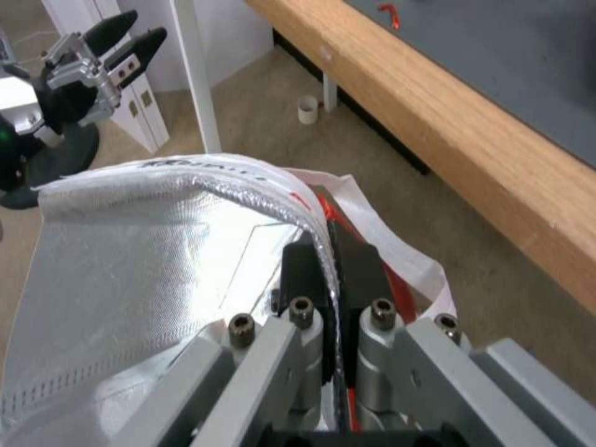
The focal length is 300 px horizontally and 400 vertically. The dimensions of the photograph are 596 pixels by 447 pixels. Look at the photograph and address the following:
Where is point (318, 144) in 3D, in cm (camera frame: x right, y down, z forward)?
(8.1, -24.2, 119.7)

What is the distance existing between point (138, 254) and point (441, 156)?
16.8 cm

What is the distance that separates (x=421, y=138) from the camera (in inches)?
6.73

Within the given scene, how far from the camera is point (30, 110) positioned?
0.263 m

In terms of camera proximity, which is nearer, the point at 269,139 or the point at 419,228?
the point at 419,228

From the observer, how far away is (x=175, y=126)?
1.289m

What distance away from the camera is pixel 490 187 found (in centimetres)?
14.8

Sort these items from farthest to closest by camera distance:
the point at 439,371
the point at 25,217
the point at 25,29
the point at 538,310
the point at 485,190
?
the point at 25,29 > the point at 25,217 > the point at 538,310 > the point at 485,190 > the point at 439,371

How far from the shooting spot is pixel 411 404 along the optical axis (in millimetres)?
79

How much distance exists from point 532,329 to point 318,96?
99.2 cm

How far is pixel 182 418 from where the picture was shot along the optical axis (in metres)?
0.065

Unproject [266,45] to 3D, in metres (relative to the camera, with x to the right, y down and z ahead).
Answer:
(-0.153, -0.666, 1.481)

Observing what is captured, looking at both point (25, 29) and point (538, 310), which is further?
point (25, 29)

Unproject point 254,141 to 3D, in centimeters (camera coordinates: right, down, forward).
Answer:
(-17.7, -25.7, 122.7)

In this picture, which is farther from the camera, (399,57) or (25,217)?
(25,217)

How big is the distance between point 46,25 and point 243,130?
4.520ft

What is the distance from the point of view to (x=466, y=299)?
0.878 meters

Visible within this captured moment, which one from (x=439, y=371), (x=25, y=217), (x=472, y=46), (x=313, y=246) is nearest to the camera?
(x=439, y=371)

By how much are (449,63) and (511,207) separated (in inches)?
3.33

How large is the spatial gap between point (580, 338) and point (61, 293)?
1126 mm

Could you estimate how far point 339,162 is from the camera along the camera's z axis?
114.6 centimetres

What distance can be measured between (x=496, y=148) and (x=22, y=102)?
36.1 cm

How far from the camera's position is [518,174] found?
14.5 centimetres
